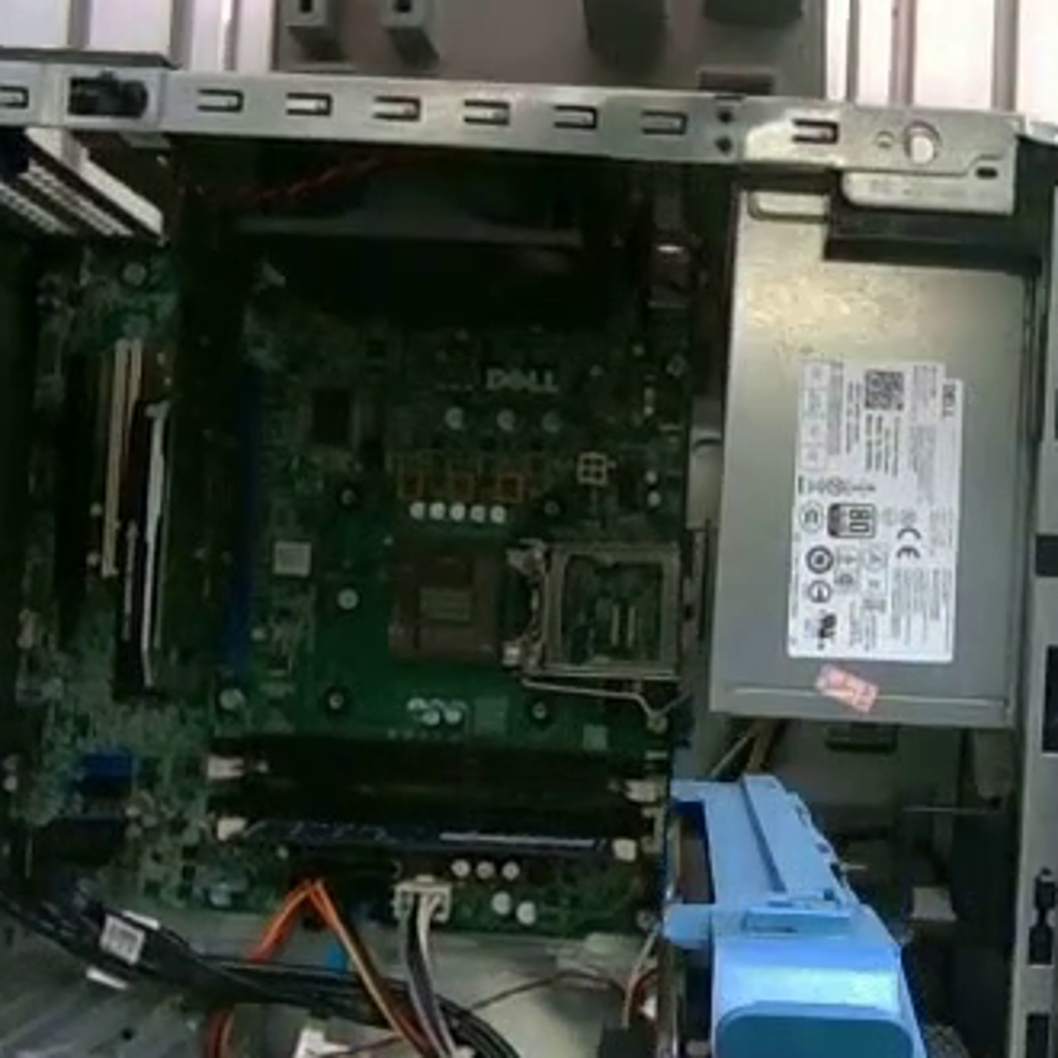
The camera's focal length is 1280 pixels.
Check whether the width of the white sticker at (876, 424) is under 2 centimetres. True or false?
False
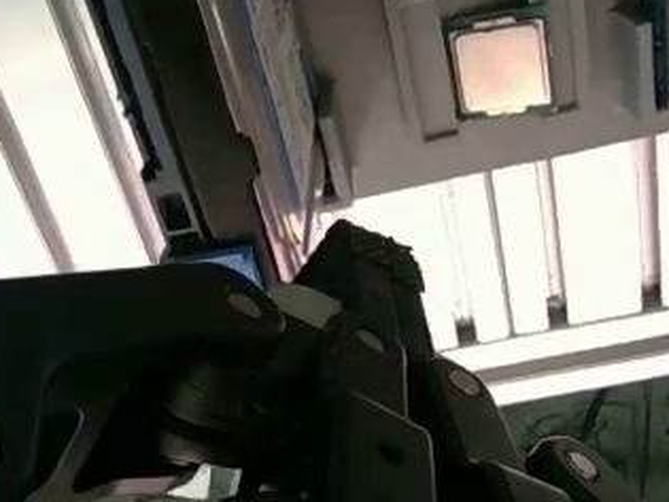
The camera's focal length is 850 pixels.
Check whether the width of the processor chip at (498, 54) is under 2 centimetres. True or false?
False
